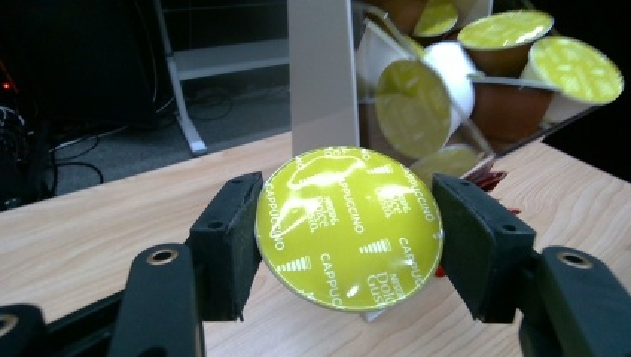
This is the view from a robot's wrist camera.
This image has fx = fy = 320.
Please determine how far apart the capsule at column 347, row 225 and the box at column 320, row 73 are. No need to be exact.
Around 6in.
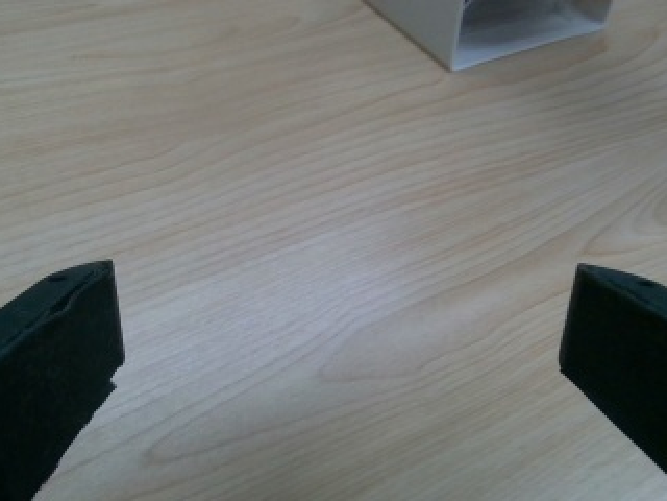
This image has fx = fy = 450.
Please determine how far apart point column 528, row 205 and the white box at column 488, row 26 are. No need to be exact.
Around 6in.
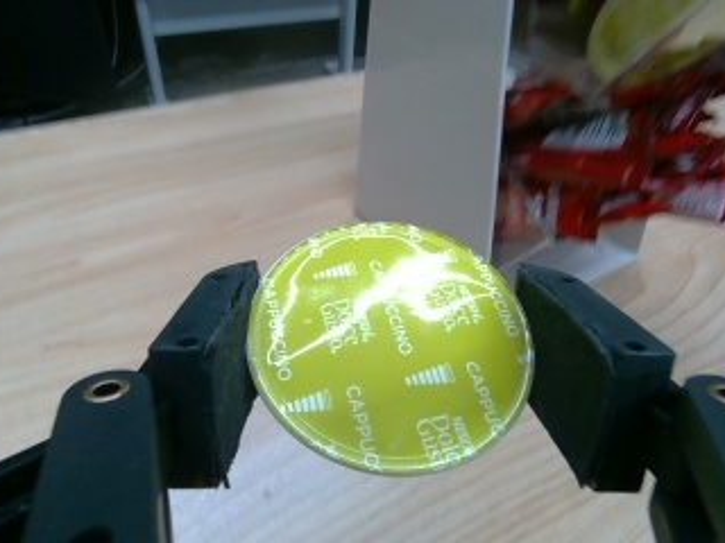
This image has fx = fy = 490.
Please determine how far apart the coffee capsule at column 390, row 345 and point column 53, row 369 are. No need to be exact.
Around 8in.
